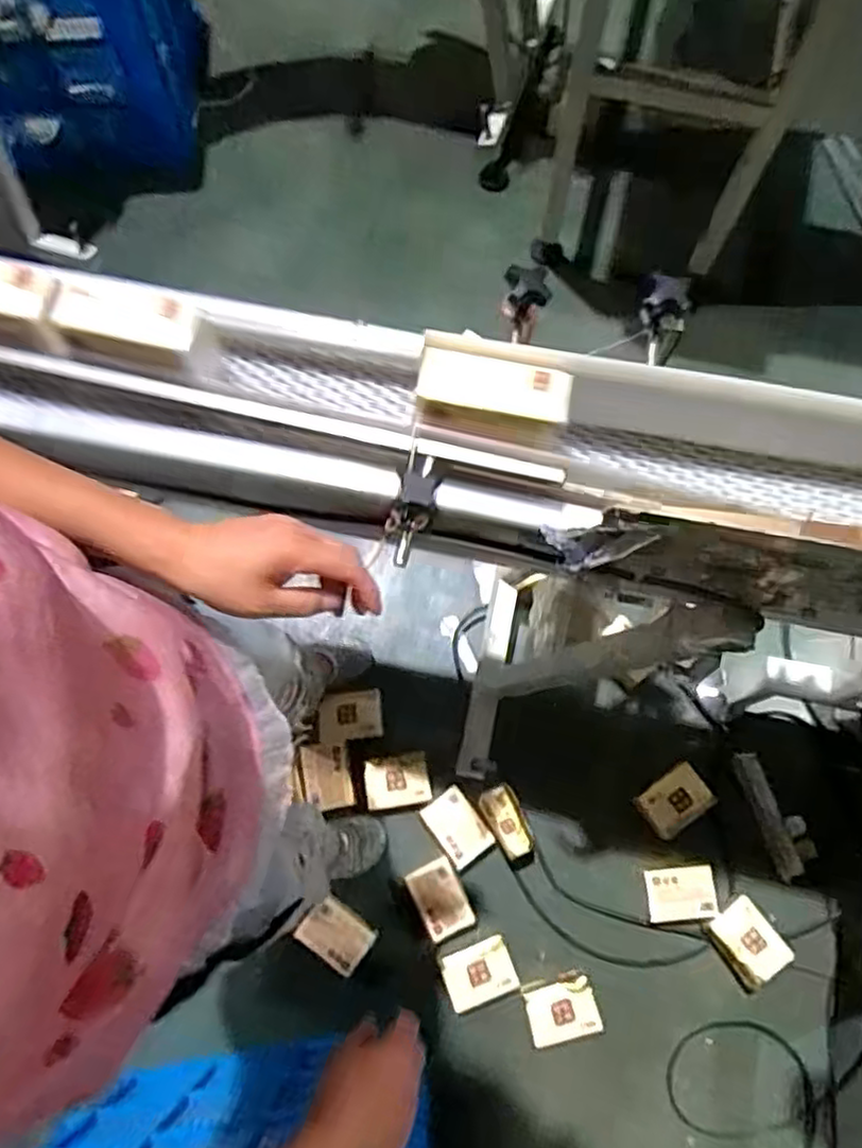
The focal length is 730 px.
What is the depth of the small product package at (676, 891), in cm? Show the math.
Edge pixels: (647, 899), (716, 891)
Physical size ≈ 12.7 cm
Size in pixels = √((716 - 647)² + (899 - 891)²) = 69 px
Distance from the camera = focal length · physical size / size in pixels = 730 · 12.7 / 69 = 134.4 cm
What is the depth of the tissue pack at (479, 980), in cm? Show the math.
Edge pixels: (445, 988), (512, 961)
Physical size ≈ 12.8 cm
Size in pixels = √((512 - 445)² + (988 - 961)²) = 72 px
Distance from the camera = focal length · physical size / size in pixels = 730 · 12.8 / 72 = 129.8 cm
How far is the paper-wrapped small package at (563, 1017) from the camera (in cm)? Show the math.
Edge pixels: (527, 1021), (596, 1002)
Physical size ≈ 12.5 cm
Size in pixels = √((596 - 527)² + (1021 - 1002)²) = 72 px
Distance from the camera = focal length · physical size / size in pixels = 730 · 12.5 / 72 = 126.7 cm
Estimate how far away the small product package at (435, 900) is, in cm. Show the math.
Edge pixels: (424, 865), (457, 935)
Physical size ≈ 14.0 cm
Size in pixels = √((457 - 424)² + (935 - 865)²) = 77 px
Distance from the camera = focal length · physical size / size in pixels = 730 · 14.0 / 77 = 132.7 cm
